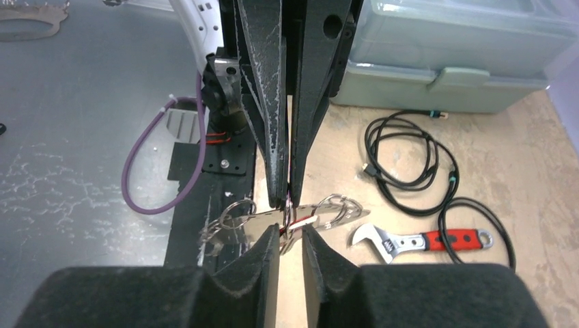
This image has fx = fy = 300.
1. Need to know if the spot at pixel column 526, row 136 is further from the camera than the spot at pixel column 32, row 76. Write 1 for yes and 0 for no.
1
2. Tell me the distance between the spot at pixel column 32, row 76 and the spot at pixel column 515, row 156. (Unit: centimetres)
90.6 cm
3. What's the range from the camera to the spot at pixel column 515, row 156? (Unit: centimetres)
61.3 cm
4. Please give distance of the spot at pixel column 526, row 136 from the spot at pixel column 524, row 121. (Unit: centimetres)
4.5 cm
5. What's the depth to the spot at pixel column 315, row 269? (Unit: centimetres)
8.2 cm
